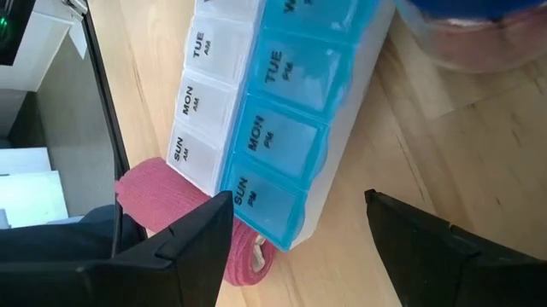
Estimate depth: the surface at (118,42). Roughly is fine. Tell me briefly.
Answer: 10 in or so.
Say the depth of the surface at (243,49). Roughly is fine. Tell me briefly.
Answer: I'd say 4 in.
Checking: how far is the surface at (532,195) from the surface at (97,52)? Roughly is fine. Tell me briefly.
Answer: Roughly 13 in.
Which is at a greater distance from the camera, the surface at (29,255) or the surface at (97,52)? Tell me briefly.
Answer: Looks like the surface at (29,255).
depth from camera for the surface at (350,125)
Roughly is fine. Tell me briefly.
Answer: About 5 in from the camera.
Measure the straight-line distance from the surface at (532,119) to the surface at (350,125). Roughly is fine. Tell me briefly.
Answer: Best guess: 2 in.
